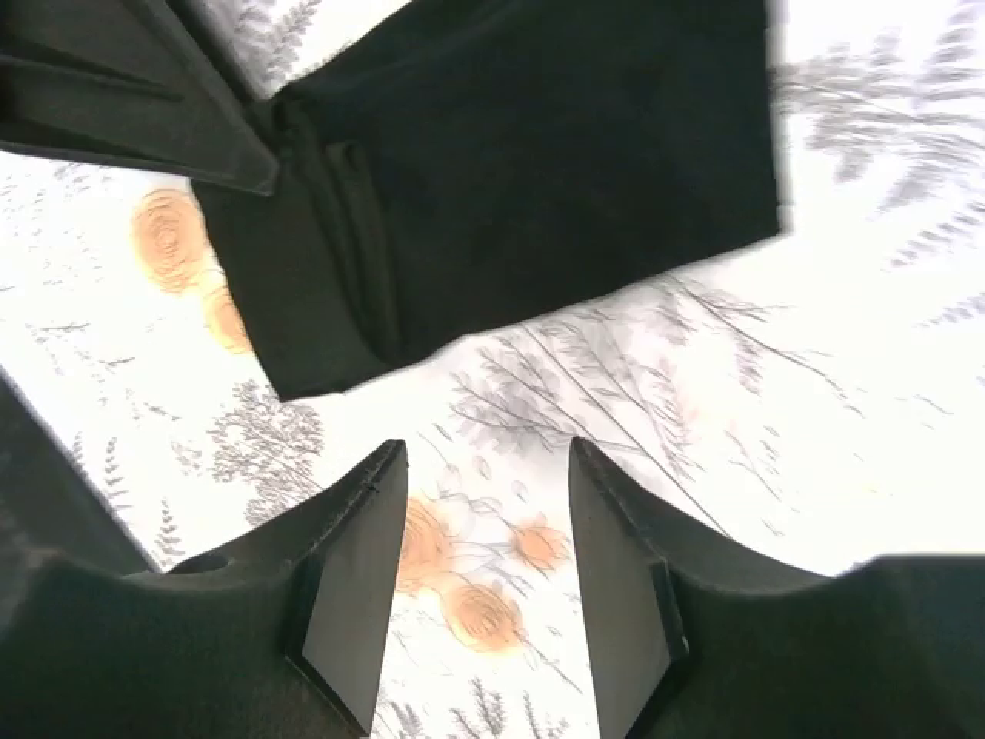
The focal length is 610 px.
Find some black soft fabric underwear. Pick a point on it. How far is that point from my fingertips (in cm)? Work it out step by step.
Where the fingertips would meet: at (487, 454), depth ≈ 14.9 cm
Black soft fabric underwear: at (497, 162), depth ≈ 18.3 cm
Forward = object depth - fingertip depth = 18.3 - 14.9 = 3.4 cm
Right of the fingertips ≈ 0.3 cm
Down from the fingertips ≈ -8.4 cm
Distance = sqrt(forward^2 + right^2 + down^2) = sqrt(3.4^2 + 0.3^2 + (-8.4)^2) = 9.1 cm
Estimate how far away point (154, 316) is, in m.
0.24
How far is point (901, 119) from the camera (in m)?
0.16
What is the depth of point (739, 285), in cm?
17.6
